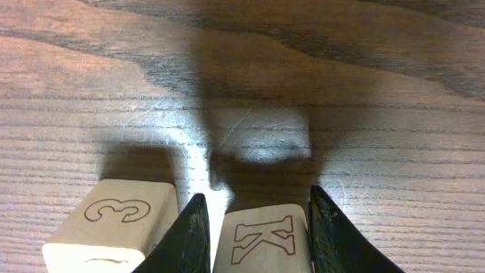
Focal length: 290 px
The camera is separated from the wooden block at (263, 245) by 83 millimeters.
The left/right displacement of the wooden block at (263, 245) relative to the tool tip is 4 millimeters to the right.
